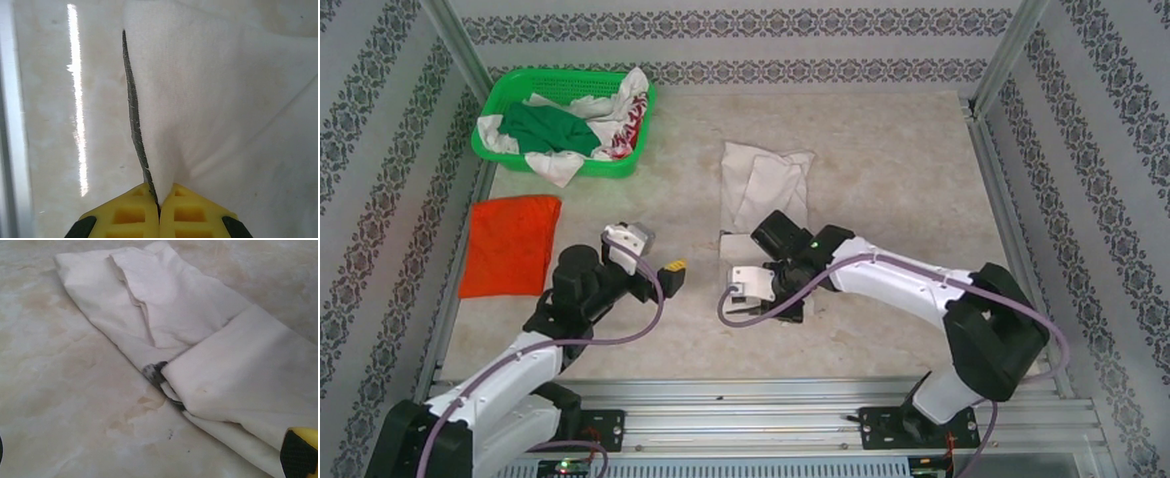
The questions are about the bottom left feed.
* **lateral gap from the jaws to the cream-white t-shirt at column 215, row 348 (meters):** 0.076 to the right
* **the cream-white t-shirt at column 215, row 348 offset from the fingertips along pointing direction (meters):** 0.186
